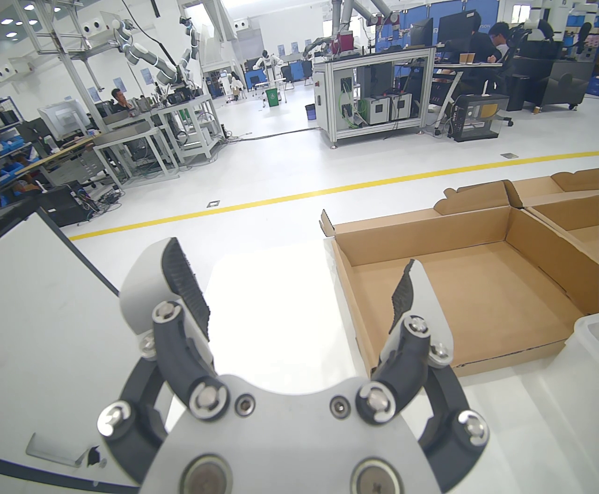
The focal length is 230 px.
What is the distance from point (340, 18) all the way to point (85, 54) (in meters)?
3.854

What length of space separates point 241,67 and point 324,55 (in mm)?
4082

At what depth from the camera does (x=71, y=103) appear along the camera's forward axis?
295.5cm

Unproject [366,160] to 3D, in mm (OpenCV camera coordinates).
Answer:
(826, -995, 2451)

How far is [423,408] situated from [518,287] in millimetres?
239

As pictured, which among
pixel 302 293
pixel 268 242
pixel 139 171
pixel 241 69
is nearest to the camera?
pixel 302 293

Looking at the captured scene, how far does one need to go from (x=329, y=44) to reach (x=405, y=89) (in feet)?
3.850

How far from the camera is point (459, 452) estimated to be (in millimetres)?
56

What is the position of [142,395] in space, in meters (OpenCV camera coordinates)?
(-0.049, 0.048, 0.070)

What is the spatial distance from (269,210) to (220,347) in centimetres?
176.1

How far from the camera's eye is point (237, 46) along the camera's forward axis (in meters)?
5.258

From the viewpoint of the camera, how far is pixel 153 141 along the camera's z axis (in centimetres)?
329.3

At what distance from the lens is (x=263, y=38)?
4787mm

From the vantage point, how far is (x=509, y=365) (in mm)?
238

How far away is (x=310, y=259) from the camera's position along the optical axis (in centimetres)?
44.7

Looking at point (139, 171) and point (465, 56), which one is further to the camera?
point (139, 171)

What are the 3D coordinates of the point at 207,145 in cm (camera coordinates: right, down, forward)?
(-128.6, -158.6, 334.4)

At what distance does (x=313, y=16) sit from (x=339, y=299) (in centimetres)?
615.0

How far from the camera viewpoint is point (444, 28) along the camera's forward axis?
2.272 metres

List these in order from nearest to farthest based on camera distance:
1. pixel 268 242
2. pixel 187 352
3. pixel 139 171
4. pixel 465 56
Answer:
pixel 187 352, pixel 268 242, pixel 465 56, pixel 139 171

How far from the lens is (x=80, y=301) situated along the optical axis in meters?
0.451

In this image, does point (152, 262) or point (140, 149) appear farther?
point (140, 149)
